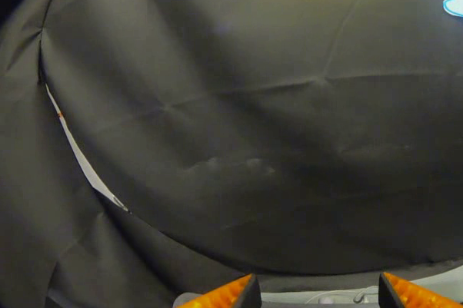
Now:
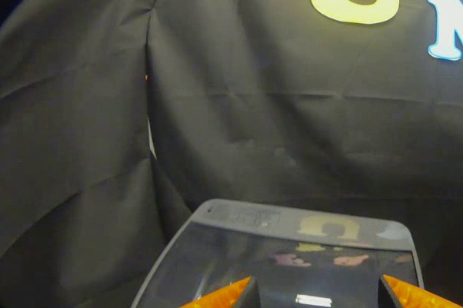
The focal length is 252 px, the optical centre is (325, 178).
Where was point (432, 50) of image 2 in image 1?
[449, 5]
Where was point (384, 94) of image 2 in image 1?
[385, 70]
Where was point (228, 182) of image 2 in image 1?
[199, 211]
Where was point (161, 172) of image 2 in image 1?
[126, 215]
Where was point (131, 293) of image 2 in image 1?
out of view
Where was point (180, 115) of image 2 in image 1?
[116, 150]
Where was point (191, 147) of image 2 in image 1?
[144, 183]
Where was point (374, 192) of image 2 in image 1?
[380, 190]
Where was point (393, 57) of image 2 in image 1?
[394, 17]
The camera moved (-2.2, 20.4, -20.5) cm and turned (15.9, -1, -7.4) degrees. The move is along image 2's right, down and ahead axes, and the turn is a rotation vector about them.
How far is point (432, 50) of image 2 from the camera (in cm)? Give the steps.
In image 1: (449, 5)
Lens distortion: too large to triangulate
Estimated depth ≈ 68.7 cm
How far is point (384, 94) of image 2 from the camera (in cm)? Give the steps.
In image 1: (385, 70)
Lens distortion: too large to triangulate
Estimated depth ≈ 75.6 cm
